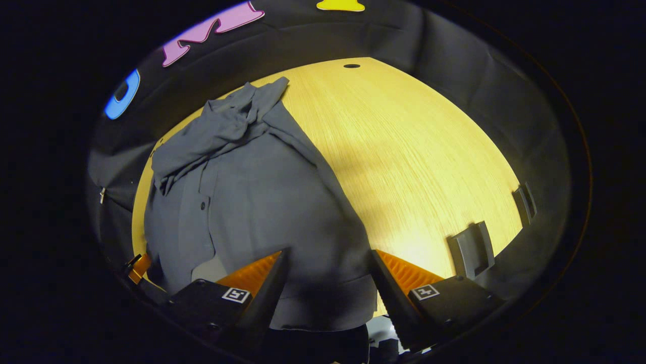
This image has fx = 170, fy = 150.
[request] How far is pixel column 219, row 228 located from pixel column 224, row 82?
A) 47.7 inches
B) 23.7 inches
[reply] B
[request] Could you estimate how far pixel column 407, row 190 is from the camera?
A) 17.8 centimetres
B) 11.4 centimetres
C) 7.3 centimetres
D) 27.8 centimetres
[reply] A
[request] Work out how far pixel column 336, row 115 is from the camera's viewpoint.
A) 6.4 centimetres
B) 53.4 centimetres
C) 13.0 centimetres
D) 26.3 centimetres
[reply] D
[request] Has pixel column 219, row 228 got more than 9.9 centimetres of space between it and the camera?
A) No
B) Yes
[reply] B
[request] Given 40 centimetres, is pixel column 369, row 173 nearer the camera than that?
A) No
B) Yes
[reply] B
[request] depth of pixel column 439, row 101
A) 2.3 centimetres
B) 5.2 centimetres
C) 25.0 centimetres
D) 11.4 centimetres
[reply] C
